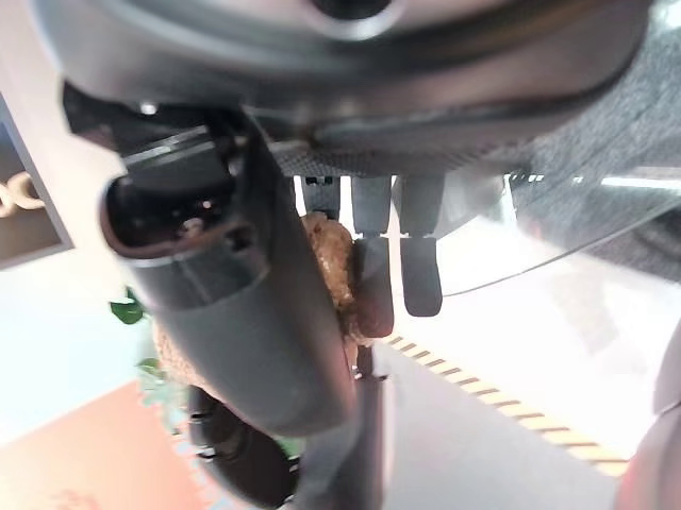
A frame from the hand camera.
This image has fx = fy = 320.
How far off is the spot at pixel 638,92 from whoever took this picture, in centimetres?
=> 23.5cm.
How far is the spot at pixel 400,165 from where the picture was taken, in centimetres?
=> 7.6cm.
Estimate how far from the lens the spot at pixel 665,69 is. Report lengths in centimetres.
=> 21.7cm.
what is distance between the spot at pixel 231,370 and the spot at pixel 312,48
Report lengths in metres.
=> 0.064m.
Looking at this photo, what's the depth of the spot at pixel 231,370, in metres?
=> 0.072m.
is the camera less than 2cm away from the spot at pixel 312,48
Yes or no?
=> No.
